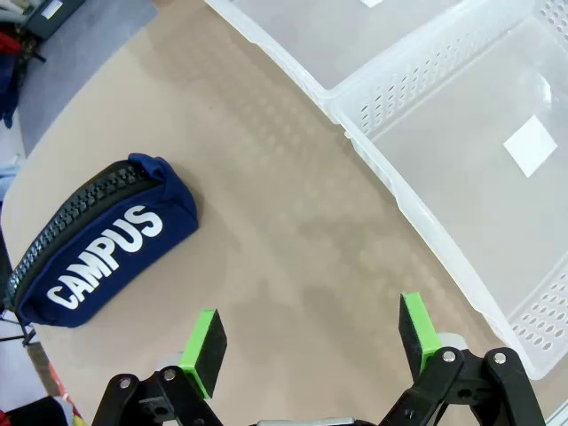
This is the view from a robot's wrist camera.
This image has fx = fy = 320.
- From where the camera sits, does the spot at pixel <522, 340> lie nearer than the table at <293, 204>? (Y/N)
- Y.
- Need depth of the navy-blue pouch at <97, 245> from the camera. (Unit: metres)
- 0.24 m.
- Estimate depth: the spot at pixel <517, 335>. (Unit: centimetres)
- 18 cm.
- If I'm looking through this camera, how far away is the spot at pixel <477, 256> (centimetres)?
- 21 cm.
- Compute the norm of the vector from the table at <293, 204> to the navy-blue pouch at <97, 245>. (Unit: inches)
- 7 in.
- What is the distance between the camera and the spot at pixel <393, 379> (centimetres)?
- 22 cm.
